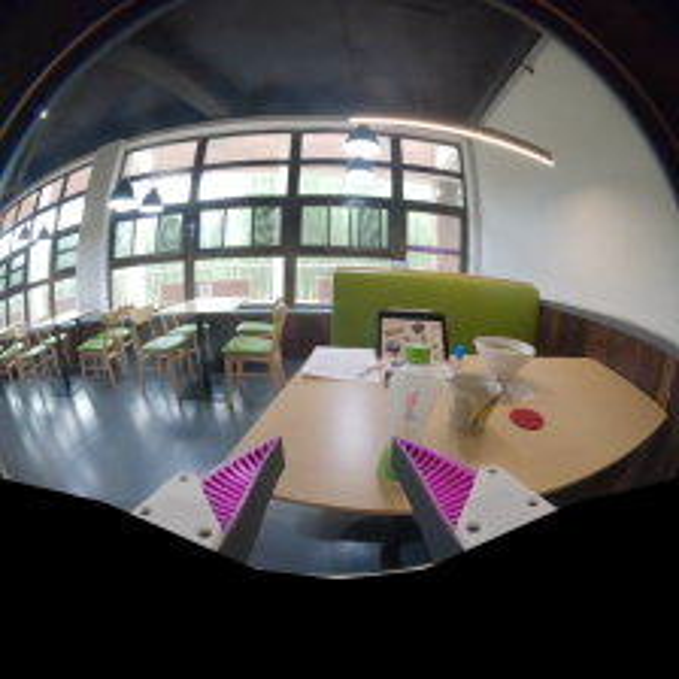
**Give the pixel coordinates of a white cup.**
474,398

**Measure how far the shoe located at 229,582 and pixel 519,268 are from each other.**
shoe not found

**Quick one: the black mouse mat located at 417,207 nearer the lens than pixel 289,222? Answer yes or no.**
not in frame

